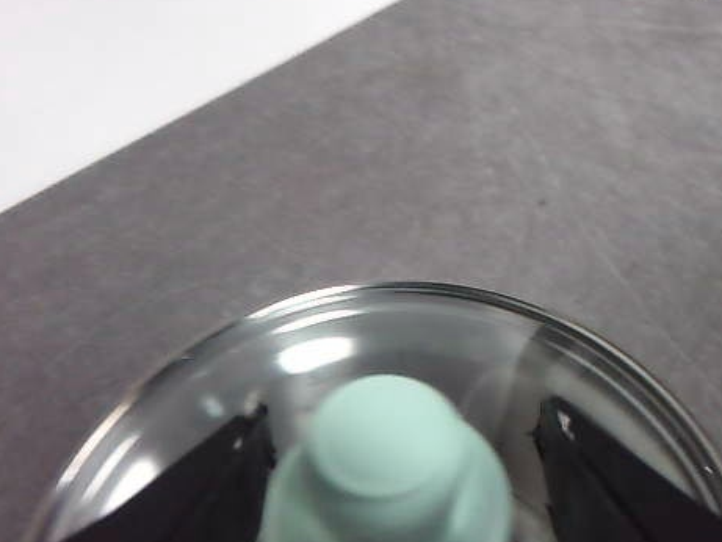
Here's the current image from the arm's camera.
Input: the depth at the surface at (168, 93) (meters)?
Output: Around 0.552 m.
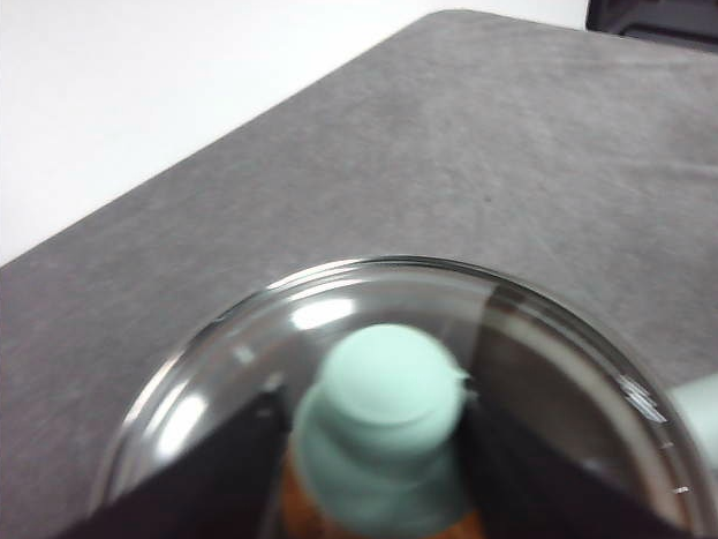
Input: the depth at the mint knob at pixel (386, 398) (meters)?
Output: Around 0.102 m.
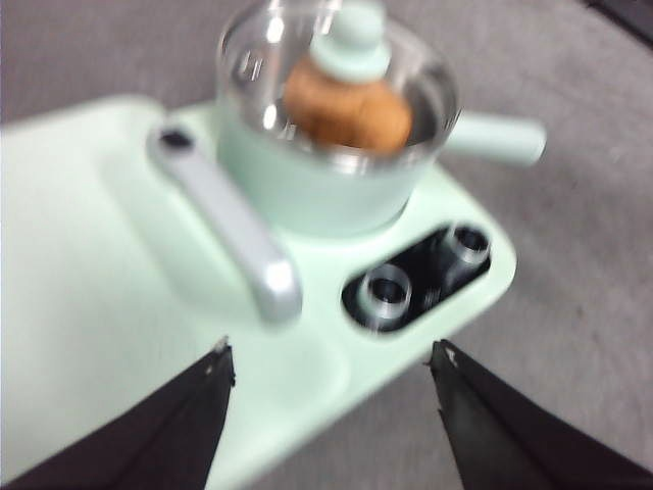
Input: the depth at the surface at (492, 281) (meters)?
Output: Around 0.340 m.
